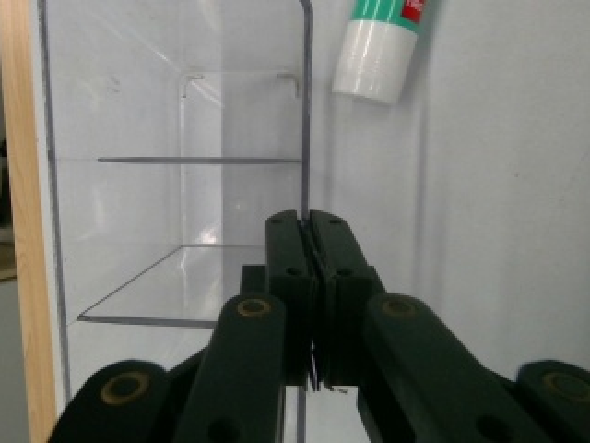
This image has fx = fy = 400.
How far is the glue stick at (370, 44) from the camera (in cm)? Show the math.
Actual size ≈ 2.5 cm
Endpoints: (343, 37), (411, 55)
Size in the image = √((411 − 343)² + (55 − 37)²) = 70 px
Distance = focal length × actual size / size in the image = 400 × 2.5 / 70 = 14.3 cm
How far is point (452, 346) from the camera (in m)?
0.062
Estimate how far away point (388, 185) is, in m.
0.167
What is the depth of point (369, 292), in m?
0.081
